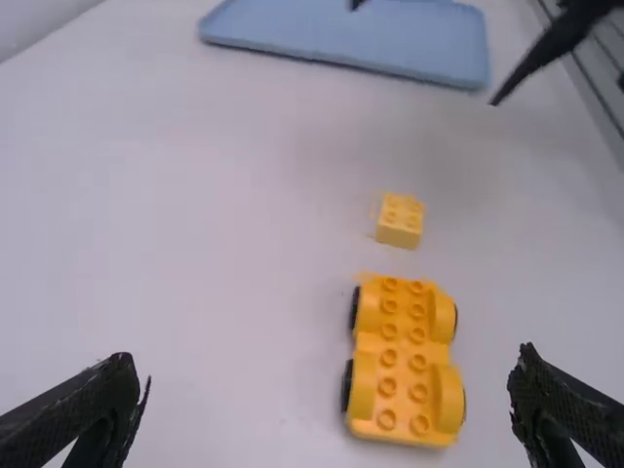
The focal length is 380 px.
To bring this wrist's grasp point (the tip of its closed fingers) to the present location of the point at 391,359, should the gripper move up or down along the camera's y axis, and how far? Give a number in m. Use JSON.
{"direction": "down", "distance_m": 0.031}

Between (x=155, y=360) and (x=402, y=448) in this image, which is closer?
(x=402, y=448)

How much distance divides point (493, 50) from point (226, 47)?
373mm

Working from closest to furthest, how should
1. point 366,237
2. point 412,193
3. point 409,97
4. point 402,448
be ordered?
point 402,448 < point 366,237 < point 412,193 < point 409,97

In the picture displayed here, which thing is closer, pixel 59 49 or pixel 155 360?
pixel 155 360

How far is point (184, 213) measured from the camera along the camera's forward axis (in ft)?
0.96

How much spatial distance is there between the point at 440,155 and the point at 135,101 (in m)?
0.31

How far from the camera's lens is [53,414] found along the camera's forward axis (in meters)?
0.07

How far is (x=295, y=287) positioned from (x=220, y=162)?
14.6 centimetres

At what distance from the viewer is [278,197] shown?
0.31 meters

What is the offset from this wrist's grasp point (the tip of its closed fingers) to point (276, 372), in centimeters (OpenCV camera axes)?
(-2.6, 4.3, 12.3)

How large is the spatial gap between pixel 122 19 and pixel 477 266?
0.56 m

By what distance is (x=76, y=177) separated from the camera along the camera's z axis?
1.024 ft

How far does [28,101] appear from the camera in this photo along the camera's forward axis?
380mm

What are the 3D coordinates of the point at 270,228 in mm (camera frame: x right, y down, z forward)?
(-38, -7, 288)

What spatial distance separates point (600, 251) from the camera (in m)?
0.30

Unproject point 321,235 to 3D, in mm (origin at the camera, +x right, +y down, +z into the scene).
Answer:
(1, -2, 287)

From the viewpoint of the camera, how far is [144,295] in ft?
0.80

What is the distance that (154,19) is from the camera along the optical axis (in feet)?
1.73

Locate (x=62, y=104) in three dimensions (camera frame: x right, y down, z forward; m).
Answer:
(-0.260, -0.134, 0.380)

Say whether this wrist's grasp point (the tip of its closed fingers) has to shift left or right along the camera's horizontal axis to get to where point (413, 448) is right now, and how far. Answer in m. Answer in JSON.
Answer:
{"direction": "right", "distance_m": 0.048}

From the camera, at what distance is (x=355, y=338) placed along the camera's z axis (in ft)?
0.71

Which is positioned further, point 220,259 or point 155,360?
point 220,259

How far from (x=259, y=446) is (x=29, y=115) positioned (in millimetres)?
378

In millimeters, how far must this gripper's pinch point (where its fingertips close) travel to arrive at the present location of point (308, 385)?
129

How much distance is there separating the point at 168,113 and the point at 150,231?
0.16m

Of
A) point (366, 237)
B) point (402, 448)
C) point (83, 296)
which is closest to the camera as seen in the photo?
point (402, 448)
